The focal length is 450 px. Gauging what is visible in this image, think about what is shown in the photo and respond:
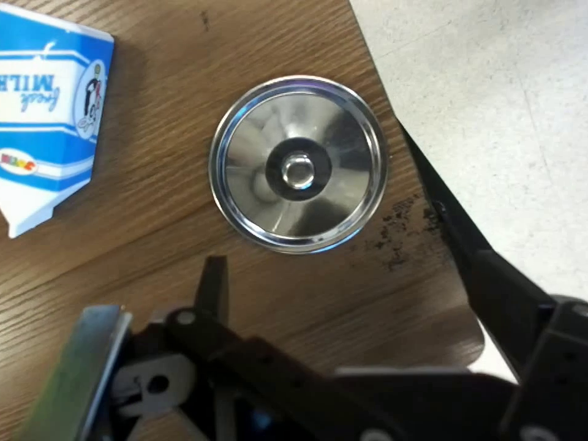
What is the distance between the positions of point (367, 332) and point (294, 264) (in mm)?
61

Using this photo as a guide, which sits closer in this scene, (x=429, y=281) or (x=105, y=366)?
(x=105, y=366)

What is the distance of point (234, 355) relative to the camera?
0.092 meters

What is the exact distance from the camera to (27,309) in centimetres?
26.9

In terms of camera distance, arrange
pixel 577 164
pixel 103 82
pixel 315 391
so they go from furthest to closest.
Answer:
pixel 577 164, pixel 103 82, pixel 315 391

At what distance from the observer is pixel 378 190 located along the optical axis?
0.785ft

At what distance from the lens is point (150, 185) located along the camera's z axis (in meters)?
0.248

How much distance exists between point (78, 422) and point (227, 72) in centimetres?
19.0

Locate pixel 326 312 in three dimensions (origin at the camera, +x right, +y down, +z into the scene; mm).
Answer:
(19, 54, 266)

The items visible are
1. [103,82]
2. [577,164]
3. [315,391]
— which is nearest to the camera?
[315,391]

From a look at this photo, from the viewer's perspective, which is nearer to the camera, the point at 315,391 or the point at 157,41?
the point at 315,391

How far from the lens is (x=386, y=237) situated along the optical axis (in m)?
0.253

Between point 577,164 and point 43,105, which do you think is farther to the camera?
point 577,164

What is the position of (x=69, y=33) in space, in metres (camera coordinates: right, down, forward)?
(-0.096, -0.080, 0.188)

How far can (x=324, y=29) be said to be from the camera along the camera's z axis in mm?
226

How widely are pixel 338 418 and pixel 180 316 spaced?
0.053m

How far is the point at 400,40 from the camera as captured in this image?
890 millimetres

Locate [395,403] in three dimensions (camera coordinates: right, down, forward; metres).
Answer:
(0.020, 0.036, 0.088)

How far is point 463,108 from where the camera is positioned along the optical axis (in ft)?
3.038

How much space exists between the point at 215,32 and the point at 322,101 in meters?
0.064

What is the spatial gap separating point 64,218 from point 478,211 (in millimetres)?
905

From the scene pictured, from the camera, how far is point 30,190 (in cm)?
20.6

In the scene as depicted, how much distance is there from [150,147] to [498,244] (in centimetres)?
93.4
